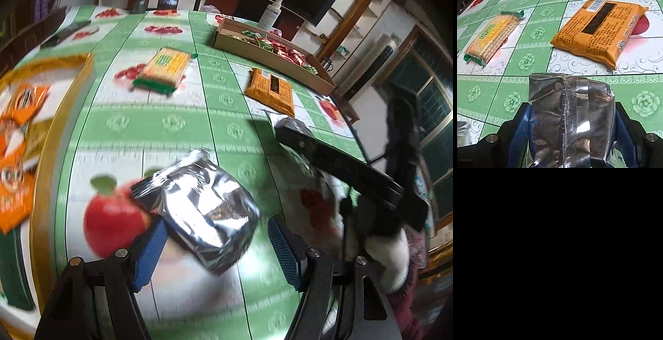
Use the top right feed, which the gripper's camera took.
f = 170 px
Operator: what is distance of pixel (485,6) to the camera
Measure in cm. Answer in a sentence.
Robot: The estimated depth of pixel (485,6) from the camera is 36.7cm.
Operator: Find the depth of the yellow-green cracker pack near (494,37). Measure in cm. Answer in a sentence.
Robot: The yellow-green cracker pack near (494,37) lies at roughly 21.5cm from the camera.
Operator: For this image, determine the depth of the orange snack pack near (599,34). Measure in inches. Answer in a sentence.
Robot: The orange snack pack near (599,34) appears at a camera distance of 5.9in.
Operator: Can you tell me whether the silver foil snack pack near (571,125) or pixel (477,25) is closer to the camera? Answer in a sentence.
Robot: Of the two, the silver foil snack pack near (571,125) and pixel (477,25), the one nearest the camera is the silver foil snack pack near (571,125).
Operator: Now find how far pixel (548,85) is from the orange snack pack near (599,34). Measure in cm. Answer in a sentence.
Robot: Pixel (548,85) lies at a distance from the orange snack pack near (599,34) of about 7.3cm.
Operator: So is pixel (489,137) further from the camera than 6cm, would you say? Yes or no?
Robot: yes
